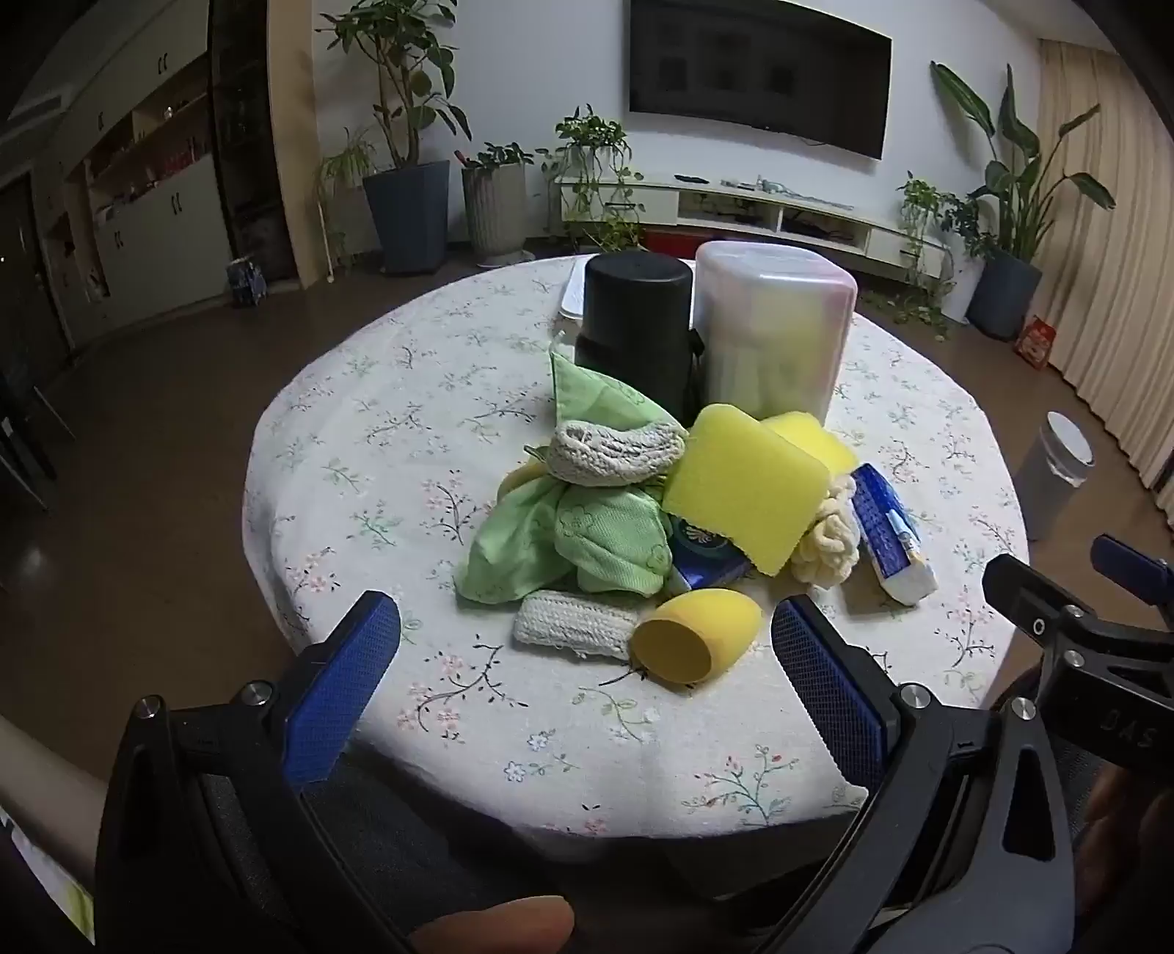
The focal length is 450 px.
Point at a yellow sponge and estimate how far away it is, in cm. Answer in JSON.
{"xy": [743, 485], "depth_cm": 17.8}
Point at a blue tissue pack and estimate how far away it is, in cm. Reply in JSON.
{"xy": [902, 568], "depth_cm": 17.7}
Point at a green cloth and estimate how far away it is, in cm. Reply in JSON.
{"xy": [548, 528], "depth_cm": 19.1}
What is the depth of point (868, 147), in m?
1.502
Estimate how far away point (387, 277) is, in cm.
191.2
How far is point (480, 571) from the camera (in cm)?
19.4
